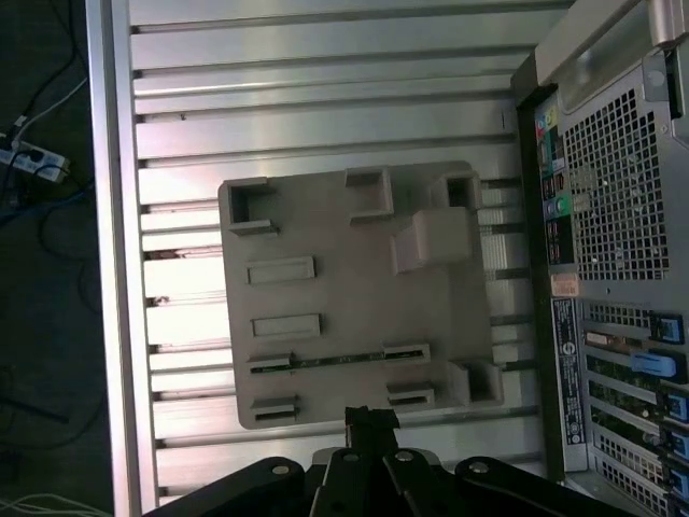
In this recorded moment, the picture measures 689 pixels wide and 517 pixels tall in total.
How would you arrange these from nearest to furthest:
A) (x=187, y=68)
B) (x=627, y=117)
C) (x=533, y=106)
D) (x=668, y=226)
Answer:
(x=668, y=226) → (x=627, y=117) → (x=533, y=106) → (x=187, y=68)

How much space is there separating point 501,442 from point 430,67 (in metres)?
0.330

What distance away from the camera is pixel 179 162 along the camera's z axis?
1.205 feet

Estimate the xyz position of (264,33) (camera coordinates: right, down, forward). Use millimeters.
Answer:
(-69, -202, 370)

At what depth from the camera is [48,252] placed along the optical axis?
1.149 meters

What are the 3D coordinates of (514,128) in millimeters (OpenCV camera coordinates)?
(150, -119, 372)

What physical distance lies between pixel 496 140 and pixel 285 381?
0.901 ft

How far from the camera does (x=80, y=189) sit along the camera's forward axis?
116.2cm

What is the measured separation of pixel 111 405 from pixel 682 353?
0.402 meters

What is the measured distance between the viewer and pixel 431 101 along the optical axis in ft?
1.219

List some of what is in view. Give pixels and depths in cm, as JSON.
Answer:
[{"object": "fixture plate", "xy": [354, 280], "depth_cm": 35.6}]

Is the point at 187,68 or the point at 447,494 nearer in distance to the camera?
the point at 447,494

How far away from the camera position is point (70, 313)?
3.751 ft

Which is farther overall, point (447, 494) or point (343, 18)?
point (343, 18)

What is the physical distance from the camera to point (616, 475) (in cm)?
30.6

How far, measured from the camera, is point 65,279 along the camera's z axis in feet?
3.761

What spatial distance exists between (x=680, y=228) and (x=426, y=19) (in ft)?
0.892

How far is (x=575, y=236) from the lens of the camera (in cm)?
31.0
